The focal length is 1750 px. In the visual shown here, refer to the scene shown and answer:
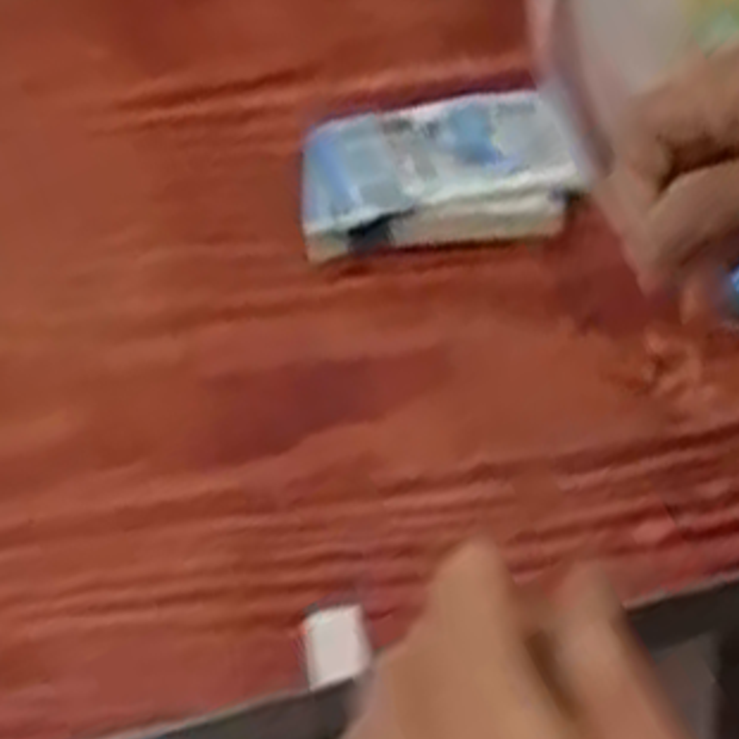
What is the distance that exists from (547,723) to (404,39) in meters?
0.623

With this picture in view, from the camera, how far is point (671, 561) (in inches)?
23.22

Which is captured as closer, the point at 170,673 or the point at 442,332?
the point at 170,673

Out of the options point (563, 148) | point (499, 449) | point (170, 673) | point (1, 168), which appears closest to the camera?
point (170, 673)

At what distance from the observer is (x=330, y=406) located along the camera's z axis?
2.158 ft

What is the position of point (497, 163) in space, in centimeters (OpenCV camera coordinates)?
(5.3, -8.6, 72.5)

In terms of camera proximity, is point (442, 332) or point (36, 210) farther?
point (36, 210)

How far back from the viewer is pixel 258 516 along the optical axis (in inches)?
24.44

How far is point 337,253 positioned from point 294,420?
8.4 centimetres

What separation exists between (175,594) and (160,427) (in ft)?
0.291

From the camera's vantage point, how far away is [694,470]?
618mm

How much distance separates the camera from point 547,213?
2.358 feet

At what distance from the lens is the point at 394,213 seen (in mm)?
714

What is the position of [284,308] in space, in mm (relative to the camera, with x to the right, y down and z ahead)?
(-34, -24, 701)

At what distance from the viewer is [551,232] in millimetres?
714

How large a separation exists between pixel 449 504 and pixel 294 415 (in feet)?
0.252

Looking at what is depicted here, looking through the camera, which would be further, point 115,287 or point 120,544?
point 115,287

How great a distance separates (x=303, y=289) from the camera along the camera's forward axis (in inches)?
27.77

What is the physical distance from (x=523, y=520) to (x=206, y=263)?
22.1 cm

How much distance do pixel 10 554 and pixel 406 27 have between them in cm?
41.0

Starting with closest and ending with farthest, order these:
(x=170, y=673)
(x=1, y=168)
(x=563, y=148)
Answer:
(x=170, y=673) < (x=563, y=148) < (x=1, y=168)

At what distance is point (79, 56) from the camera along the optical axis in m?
0.866

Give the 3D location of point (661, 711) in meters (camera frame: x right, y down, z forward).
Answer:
(0.058, 0.068, 0.344)
